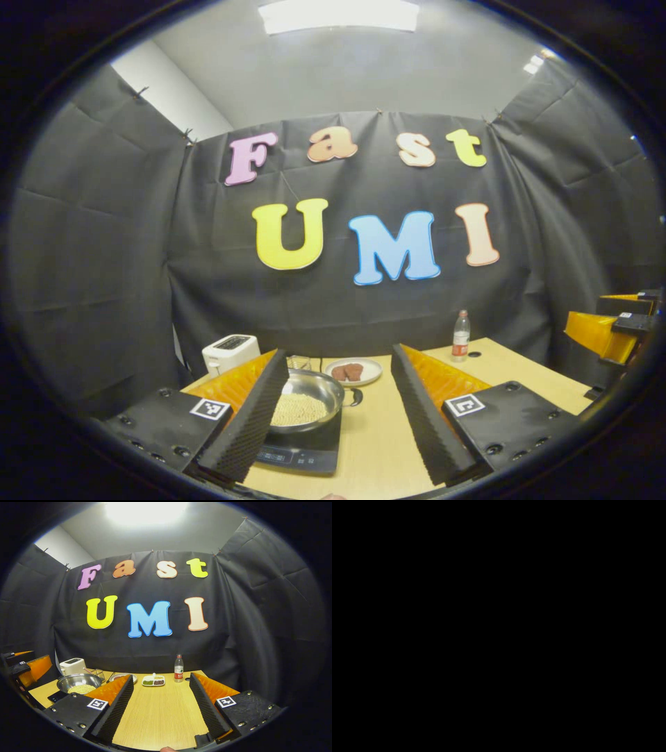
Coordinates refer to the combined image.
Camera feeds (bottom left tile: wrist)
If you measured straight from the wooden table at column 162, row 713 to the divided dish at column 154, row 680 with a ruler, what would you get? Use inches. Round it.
13 inches

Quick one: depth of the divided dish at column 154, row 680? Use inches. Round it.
27 inches

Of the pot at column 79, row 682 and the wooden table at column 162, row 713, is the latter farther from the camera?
No

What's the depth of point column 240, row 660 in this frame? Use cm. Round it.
70 centimetres

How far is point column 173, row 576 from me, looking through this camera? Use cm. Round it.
92 centimetres

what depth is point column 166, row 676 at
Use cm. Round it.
77 centimetres

